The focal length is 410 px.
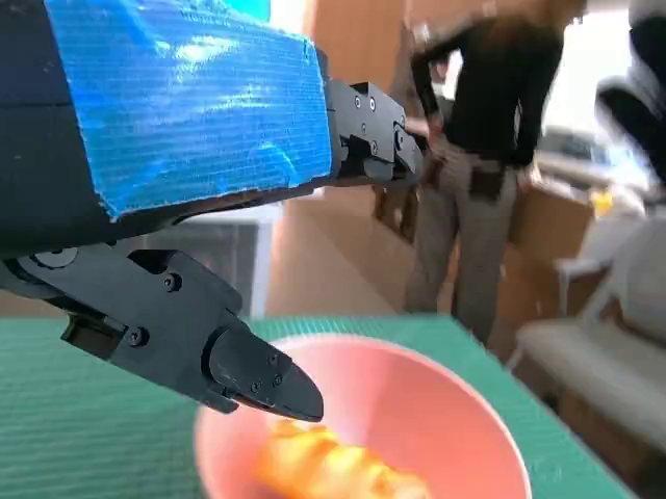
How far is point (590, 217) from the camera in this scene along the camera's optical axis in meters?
1.245

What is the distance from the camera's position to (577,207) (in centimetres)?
128.7

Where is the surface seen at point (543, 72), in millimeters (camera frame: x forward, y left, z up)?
(1129, -593, 503)

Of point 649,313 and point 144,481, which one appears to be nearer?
point 144,481

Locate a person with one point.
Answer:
(483,136)

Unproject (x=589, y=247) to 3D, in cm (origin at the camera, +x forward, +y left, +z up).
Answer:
(126.8, -80.8, 1.3)

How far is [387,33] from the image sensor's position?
11.150ft

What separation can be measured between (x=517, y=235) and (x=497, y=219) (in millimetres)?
297

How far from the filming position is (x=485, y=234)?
1.305m

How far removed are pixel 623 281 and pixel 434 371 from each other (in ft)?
3.928

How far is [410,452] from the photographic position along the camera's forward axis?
30.5 centimetres

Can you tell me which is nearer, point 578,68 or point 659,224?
point 659,224

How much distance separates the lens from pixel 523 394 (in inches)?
17.79

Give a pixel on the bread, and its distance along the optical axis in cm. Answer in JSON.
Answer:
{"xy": [333, 469], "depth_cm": 19.9}

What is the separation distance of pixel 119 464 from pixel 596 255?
140.3 cm

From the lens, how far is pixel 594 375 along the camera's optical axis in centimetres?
101.2

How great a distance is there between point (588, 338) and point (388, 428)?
3.661 ft

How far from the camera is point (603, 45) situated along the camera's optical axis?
193.6cm

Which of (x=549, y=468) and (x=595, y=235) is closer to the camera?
(x=549, y=468)

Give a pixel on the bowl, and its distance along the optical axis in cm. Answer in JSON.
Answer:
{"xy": [457, 417], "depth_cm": 29.4}
